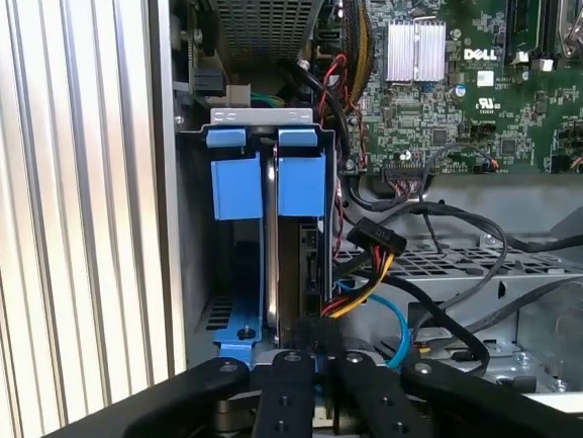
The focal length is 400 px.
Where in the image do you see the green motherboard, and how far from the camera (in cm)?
(468, 93), 31.7 cm

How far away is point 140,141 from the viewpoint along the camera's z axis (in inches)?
12.91

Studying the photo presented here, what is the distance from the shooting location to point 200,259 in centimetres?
24.4

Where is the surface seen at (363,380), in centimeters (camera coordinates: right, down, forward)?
(1.9, 4.3, 10.6)

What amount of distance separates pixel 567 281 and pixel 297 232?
0.503 ft

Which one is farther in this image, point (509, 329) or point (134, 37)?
point (134, 37)

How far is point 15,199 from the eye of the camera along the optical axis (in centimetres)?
32.8

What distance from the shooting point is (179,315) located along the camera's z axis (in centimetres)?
17.5

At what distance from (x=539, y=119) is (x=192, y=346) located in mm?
316

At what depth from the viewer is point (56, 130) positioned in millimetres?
323

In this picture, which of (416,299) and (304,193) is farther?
(416,299)

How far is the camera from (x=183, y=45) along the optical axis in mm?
186

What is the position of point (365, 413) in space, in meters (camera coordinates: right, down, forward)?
(0.016, 0.043, 0.087)

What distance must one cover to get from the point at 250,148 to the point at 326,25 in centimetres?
17.2

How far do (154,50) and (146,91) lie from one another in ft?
0.596

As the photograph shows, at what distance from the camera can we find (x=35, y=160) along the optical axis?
0.325 meters

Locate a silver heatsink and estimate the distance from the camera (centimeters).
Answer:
(416, 52), 30.4 centimeters

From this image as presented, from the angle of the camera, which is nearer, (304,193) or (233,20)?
(304,193)

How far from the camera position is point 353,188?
32.3 centimetres
